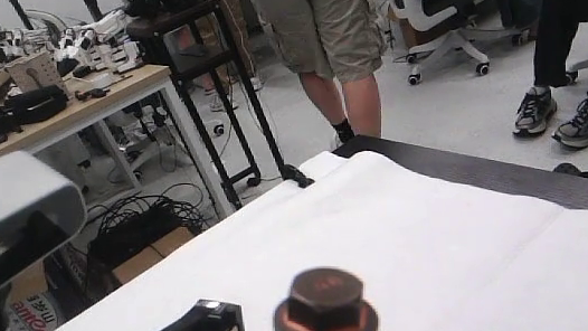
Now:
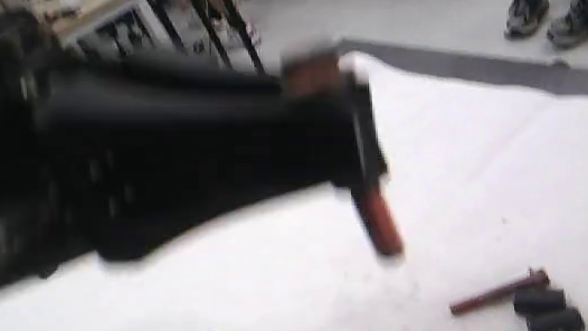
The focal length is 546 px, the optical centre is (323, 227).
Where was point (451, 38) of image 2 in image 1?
[460, 134]
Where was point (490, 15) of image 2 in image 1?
[498, 114]
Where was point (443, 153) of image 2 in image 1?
[452, 259]
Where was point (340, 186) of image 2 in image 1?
moved
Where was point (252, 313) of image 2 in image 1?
out of view
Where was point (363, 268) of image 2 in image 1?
out of view
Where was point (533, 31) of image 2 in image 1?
[541, 132]
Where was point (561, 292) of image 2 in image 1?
out of view
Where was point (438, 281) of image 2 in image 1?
out of view
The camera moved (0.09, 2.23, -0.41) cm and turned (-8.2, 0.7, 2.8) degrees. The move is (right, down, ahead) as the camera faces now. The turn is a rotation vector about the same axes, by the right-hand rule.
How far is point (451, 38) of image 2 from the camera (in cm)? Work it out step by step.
Match in image 1: (460, 134)
Lens distortion: small
Corrected for the turn = (460, 134) rotated by (8.2, -0.7, -2.8) degrees = (451, 45)
Disparity in y = 45 - 38 = 7 px, too small to triangulate
Estimated depth ~ 224.1 cm
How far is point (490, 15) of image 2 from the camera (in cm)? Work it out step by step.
Match in image 1: (498, 114)
Lens distortion: small
Corrected for the turn = (498, 114) rotated by (8.2, -0.7, -2.8) degrees = (490, 21)
Disparity in y = 21 - 15 = 6 px, too small to triangulate
Estimated depth ~ 227.6 cm
